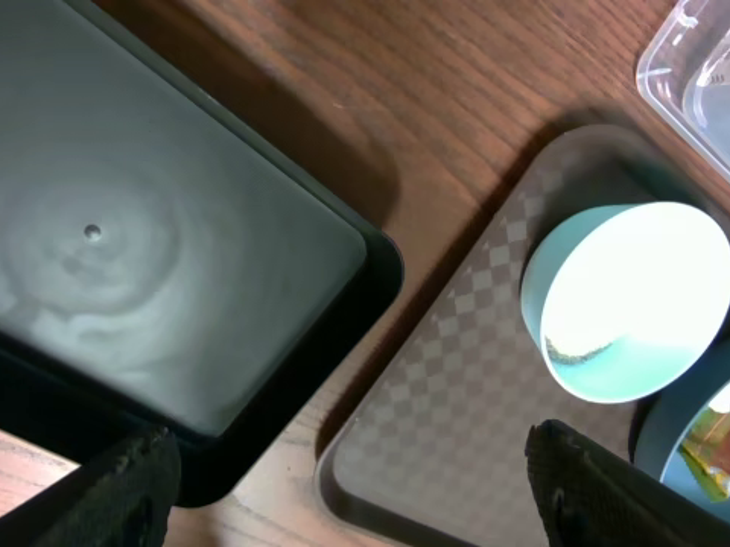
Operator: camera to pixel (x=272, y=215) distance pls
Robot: about 26.4 centimetres
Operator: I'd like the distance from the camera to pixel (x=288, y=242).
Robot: about 27.0 centimetres
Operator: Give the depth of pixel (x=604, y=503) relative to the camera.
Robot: about 7.2 centimetres
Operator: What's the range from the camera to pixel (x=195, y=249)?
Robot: about 26.1 centimetres
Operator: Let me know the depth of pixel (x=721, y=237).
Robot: about 27.2 centimetres
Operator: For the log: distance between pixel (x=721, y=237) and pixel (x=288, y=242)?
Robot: about 23.6 centimetres
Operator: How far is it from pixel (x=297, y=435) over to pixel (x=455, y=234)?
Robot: about 16.0 centimetres
